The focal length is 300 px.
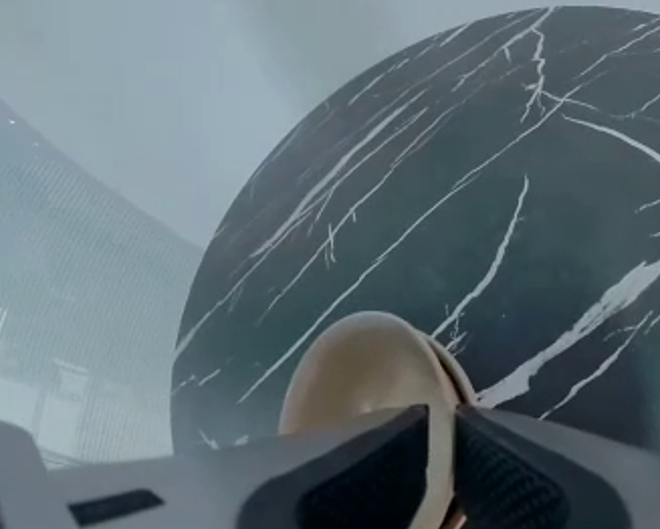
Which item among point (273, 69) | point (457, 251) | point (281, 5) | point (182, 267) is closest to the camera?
point (457, 251)

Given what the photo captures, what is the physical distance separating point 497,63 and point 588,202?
25.2cm

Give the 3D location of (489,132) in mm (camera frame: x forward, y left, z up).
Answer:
(245, -144, 128)

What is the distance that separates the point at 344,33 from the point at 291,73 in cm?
17.4

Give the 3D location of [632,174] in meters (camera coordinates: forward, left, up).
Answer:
(0.135, -0.202, 0.064)

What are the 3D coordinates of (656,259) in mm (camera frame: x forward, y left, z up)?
(108, -183, 2)

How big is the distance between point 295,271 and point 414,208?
145 millimetres

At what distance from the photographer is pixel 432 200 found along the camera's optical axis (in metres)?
0.252

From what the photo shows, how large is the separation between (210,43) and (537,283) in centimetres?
88.5

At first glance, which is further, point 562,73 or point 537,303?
point 562,73

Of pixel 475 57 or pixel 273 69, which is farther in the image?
pixel 273 69

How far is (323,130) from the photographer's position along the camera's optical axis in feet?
1.590

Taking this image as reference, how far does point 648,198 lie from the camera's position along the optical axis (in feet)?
0.400

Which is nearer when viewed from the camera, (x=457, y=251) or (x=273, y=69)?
(x=457, y=251)

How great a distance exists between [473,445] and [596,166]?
212 mm

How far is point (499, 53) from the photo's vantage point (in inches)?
11.79

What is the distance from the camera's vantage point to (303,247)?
1.146 feet

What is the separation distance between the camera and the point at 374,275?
257mm

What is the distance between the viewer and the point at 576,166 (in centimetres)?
16.9

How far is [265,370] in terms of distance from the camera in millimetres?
298

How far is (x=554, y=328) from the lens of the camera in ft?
0.461

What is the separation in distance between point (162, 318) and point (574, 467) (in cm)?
156.8

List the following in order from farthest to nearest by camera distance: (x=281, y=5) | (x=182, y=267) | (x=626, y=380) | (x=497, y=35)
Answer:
(x=182, y=267) → (x=281, y=5) → (x=497, y=35) → (x=626, y=380)
